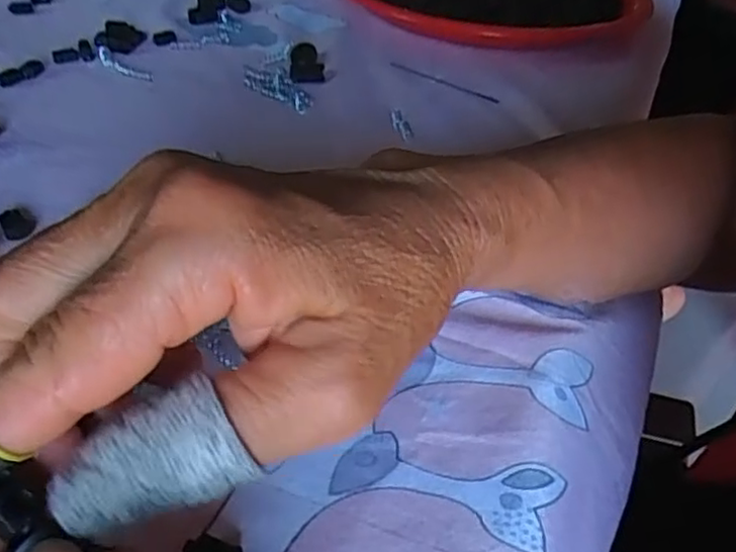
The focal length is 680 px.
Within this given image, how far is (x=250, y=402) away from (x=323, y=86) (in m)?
0.323

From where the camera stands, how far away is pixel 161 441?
0.457 feet

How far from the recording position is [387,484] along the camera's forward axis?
0.212 meters

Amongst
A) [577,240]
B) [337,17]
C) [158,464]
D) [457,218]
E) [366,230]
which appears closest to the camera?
[158,464]

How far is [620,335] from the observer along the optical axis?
0.278 meters

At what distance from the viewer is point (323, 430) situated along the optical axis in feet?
0.495

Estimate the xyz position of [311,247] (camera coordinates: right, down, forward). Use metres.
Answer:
(-0.013, -0.006, 0.152)

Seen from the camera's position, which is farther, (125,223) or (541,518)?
(541,518)

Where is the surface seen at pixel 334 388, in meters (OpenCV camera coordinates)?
(-0.007, 0.025, 0.150)

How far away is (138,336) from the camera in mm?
137

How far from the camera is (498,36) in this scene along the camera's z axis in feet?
1.561

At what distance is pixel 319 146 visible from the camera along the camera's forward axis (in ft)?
1.301

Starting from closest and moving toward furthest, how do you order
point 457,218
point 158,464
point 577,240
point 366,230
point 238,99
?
1. point 158,464
2. point 366,230
3. point 457,218
4. point 577,240
5. point 238,99

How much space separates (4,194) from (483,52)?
0.339m

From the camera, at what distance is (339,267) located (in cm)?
15.6

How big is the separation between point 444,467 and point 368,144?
0.784 ft

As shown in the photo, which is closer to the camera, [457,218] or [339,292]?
[339,292]

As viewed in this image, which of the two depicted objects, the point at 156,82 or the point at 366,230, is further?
the point at 156,82

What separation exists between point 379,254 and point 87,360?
0.229 ft

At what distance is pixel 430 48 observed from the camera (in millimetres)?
502

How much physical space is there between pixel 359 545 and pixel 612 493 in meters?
0.095

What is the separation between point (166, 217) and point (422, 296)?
66 mm

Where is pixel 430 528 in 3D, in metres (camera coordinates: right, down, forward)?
(0.018, 0.074, 0.201)
